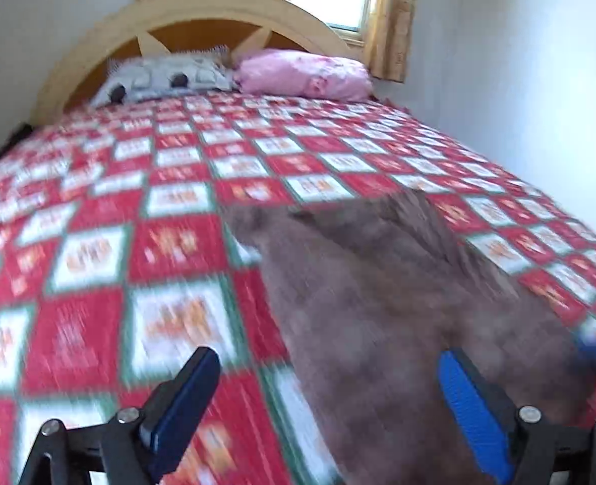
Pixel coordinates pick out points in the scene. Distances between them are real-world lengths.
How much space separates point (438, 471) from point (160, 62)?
145.5 centimetres

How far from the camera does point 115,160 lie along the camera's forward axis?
49.8 centimetres

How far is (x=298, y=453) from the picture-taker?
145 millimetres

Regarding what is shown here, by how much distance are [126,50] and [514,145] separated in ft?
6.97

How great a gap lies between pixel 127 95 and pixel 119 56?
375 mm

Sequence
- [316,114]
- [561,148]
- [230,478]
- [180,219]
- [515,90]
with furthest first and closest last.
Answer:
[515,90], [561,148], [316,114], [180,219], [230,478]

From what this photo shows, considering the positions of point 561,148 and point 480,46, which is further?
point 480,46

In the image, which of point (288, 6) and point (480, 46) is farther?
point (480, 46)

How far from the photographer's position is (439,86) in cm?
180.2

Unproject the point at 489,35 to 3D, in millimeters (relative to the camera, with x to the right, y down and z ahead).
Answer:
(1156, -1363, 1346)

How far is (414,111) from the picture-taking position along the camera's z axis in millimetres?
1864

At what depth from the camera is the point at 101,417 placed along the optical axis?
0.474 feet

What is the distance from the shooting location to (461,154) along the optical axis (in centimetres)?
73.9

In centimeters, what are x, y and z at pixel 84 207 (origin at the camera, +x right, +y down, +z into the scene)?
(-28.6, -5.3, 34.0)

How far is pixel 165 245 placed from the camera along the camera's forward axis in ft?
0.94

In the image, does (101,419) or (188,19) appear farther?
(188,19)

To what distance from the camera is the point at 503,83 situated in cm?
136.6

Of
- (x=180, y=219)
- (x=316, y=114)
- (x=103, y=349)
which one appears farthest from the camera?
(x=316, y=114)

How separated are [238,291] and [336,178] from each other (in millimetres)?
276

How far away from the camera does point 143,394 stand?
0.16 m

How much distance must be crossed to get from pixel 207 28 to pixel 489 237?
4.975 ft

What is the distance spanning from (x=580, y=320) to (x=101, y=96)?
1563 mm

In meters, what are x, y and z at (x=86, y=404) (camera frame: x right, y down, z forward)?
(-0.144, 0.102, 0.148)
